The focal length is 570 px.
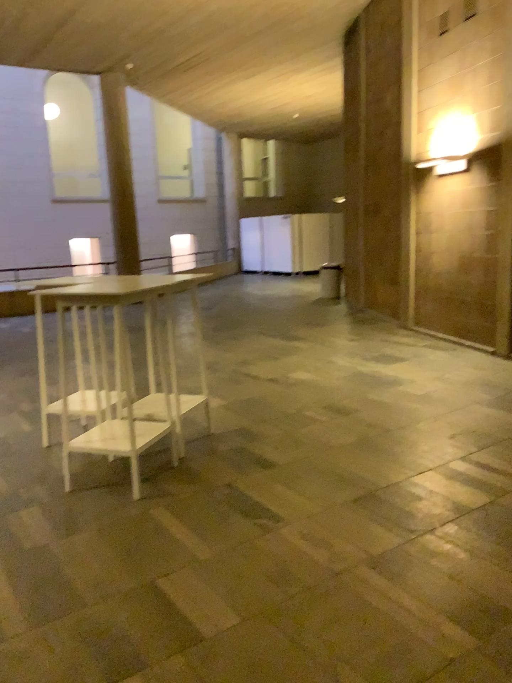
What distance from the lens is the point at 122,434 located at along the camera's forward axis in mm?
3428

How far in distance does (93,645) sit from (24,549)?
85 centimetres

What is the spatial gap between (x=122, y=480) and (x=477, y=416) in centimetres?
265

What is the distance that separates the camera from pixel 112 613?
2.21m

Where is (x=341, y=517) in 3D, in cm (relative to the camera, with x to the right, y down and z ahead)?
(44, 94, 289)

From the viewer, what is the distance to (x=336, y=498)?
3.09 m

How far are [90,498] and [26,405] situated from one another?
79.5 inches

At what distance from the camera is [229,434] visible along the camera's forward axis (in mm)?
4133

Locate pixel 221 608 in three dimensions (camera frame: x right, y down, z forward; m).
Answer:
(-0.13, 1.08, 2.22)

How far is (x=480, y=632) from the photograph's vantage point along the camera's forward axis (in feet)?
6.70

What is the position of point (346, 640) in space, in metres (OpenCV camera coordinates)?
(0.33, 1.10, 2.03)

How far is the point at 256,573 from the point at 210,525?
48cm

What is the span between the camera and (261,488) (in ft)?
10.7

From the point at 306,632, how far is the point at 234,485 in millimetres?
1278

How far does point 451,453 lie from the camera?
3.63 meters

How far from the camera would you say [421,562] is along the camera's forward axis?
8.09ft

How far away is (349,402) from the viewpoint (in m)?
4.73
